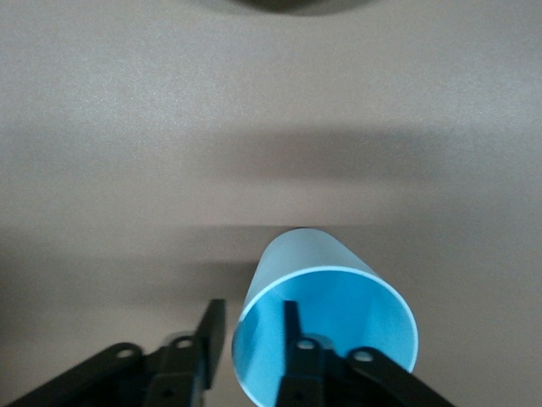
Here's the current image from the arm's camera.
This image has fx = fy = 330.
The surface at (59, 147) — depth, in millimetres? ~193 millimetres
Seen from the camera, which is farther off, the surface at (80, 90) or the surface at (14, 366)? the surface at (14, 366)
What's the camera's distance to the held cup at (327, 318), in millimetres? ~200 millimetres
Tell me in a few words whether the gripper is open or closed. Open, with its fingers apart.
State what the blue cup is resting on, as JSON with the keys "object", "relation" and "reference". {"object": "blue cup", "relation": "on", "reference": "plain grey surface"}
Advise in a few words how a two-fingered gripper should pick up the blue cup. Gently pinch the wall at its rim.
